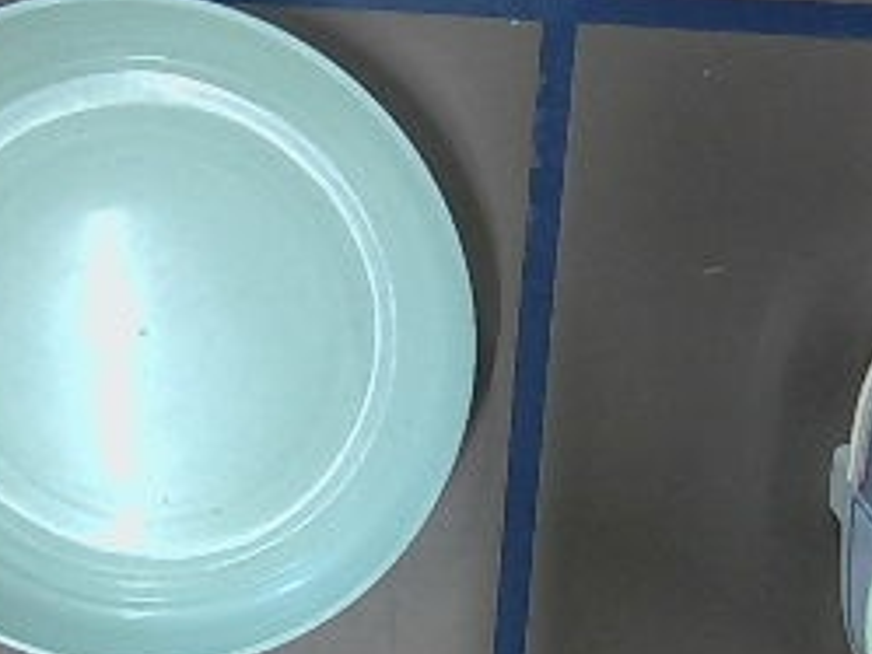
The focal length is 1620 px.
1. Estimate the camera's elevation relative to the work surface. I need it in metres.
0.486 metres.
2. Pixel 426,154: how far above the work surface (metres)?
0.000 metres.
